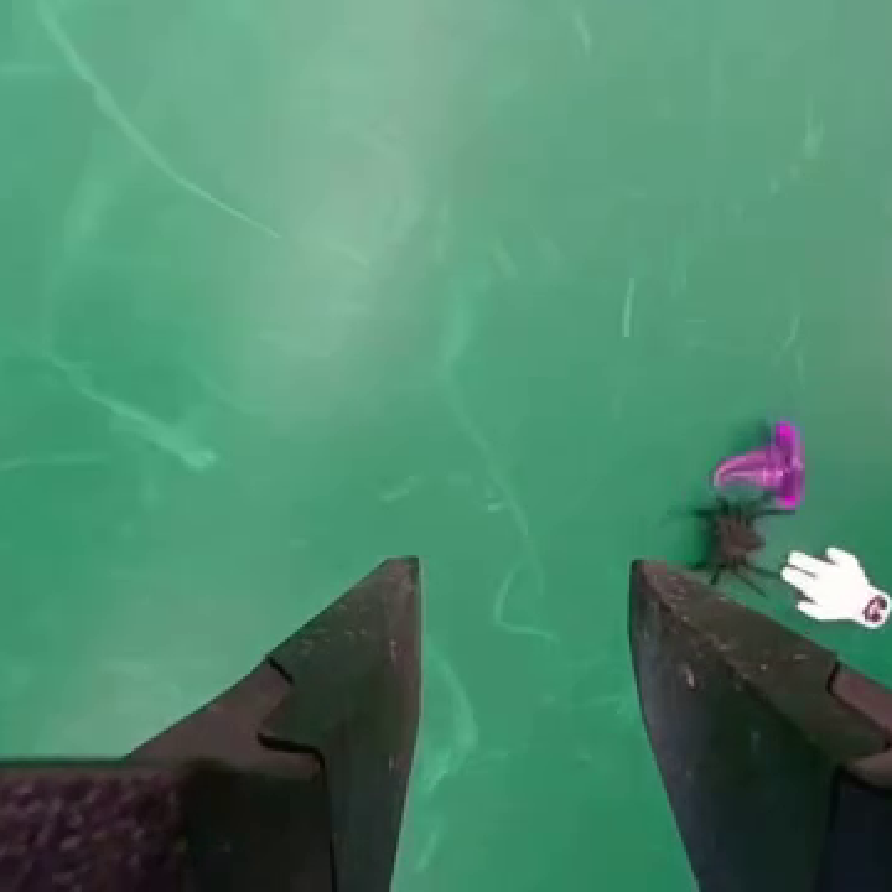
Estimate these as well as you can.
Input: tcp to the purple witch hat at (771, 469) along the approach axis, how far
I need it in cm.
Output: Around 10.9 centimetres
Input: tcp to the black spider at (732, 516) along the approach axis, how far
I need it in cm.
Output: Around 10.4 centimetres
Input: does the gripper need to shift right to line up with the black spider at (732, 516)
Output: Yes
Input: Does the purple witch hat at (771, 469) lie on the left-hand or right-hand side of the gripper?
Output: Right
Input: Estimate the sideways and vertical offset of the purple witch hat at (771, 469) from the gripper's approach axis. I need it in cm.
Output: Right: 7.6 centimetres, then down: 2.4 centimetres
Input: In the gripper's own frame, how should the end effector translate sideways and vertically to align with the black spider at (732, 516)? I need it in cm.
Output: Right: 6.5 centimetres, then down: 3.6 centimetres
